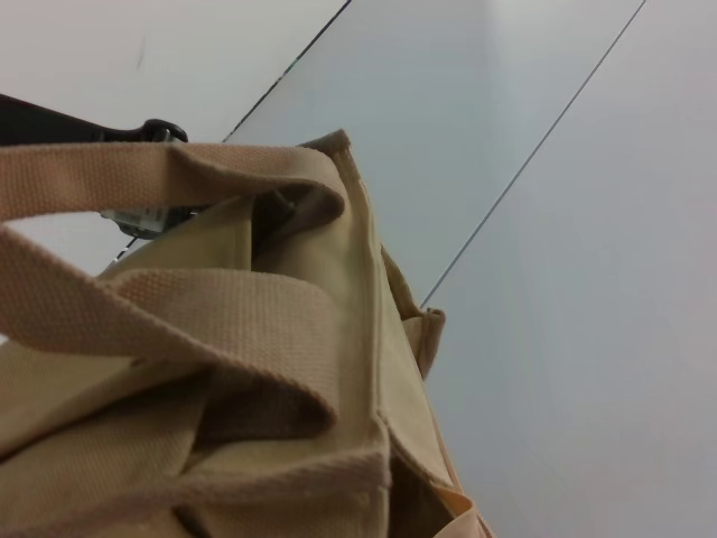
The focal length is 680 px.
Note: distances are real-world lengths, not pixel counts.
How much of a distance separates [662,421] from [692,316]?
109 millimetres

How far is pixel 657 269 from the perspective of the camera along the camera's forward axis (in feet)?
2.236

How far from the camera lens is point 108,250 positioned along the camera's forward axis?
84.8 centimetres

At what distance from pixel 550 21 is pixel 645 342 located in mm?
457

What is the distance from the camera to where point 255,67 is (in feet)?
3.038

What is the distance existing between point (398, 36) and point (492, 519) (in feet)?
2.130

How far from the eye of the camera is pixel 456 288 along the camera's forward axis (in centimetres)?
72.7

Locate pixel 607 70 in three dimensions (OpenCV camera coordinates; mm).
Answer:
(290, -241, 821)

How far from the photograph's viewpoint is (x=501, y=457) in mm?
629

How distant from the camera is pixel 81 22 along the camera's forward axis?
0.729 meters

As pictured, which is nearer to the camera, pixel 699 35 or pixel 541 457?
pixel 541 457

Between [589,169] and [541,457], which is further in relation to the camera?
[589,169]

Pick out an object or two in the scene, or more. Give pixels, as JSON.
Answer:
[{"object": "bag", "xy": [223, 427]}]

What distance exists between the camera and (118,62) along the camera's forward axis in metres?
0.776

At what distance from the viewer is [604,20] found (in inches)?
33.96

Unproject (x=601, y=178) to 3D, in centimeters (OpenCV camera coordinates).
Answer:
(25.8, -10.1, 74.9)

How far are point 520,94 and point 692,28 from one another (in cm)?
21.6

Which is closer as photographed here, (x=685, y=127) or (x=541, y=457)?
(x=541, y=457)
